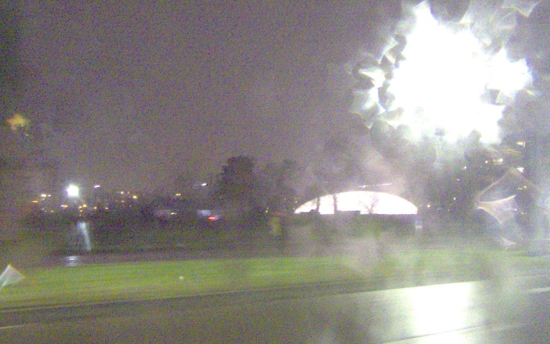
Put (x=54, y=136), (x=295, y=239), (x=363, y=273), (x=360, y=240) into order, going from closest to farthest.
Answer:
1. (x=363, y=273)
2. (x=54, y=136)
3. (x=295, y=239)
4. (x=360, y=240)

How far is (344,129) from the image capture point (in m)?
30.0

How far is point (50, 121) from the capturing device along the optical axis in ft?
65.4

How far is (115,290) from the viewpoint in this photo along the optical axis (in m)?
6.77

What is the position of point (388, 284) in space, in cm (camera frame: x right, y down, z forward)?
(226, 214, 894)

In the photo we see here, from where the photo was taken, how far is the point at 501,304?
23.8ft

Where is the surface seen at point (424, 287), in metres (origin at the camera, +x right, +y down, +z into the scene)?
(2.93, 2.17, 8.81)

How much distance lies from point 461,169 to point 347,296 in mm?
29474

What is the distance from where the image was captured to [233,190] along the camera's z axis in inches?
960

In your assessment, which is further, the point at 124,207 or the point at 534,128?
the point at 124,207

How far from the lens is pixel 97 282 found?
7.80 m

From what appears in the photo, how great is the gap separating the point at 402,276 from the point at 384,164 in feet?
69.0

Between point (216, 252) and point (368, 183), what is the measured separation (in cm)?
1978

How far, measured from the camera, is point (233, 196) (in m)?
24.5

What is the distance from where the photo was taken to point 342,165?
3004cm

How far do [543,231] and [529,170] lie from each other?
186 centimetres

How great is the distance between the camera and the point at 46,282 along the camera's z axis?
7883 mm

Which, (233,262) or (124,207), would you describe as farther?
(124,207)

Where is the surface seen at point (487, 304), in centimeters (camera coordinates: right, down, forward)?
(345, 207, 731)

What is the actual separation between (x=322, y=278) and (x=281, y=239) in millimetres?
16799

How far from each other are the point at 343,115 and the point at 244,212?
5146 cm

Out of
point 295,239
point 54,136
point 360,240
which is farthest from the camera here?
point 360,240

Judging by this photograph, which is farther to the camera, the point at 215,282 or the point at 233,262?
the point at 233,262
